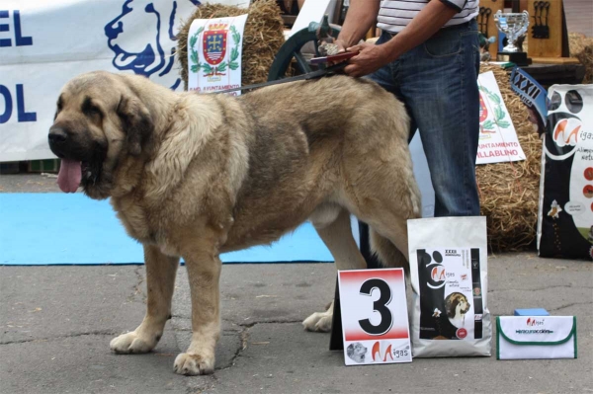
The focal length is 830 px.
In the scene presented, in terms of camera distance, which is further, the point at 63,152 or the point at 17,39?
the point at 17,39

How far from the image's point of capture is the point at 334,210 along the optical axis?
444cm

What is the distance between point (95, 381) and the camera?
382cm

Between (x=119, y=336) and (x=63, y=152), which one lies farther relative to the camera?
(x=119, y=336)

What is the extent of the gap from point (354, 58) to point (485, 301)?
55.2 inches

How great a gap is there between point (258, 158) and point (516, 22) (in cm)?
467

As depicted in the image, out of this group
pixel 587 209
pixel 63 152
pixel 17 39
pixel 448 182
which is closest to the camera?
pixel 63 152

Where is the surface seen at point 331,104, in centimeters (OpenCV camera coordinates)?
(18, -48, 426)

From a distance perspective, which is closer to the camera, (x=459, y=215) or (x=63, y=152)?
(x=63, y=152)

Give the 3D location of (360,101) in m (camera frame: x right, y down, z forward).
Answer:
(0.33, -0.49, 4.25)

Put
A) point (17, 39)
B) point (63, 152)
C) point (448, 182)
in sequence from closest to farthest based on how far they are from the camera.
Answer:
point (63, 152)
point (448, 182)
point (17, 39)

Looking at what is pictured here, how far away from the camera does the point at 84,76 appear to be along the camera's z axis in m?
3.79

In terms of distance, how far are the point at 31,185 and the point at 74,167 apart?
5.46m

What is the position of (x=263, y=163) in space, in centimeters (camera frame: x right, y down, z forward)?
(-17, -17, 416)

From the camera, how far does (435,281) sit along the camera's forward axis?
4.04 meters

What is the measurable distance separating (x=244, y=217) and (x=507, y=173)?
3077 mm

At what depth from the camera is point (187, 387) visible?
3.74 m

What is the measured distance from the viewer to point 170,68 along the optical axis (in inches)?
366

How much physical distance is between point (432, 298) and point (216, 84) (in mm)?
4433

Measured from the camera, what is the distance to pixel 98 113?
12.2ft

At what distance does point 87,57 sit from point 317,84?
5.56 metres

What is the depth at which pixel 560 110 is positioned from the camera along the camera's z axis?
20.3 feet

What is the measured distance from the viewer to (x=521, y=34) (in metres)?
7.96
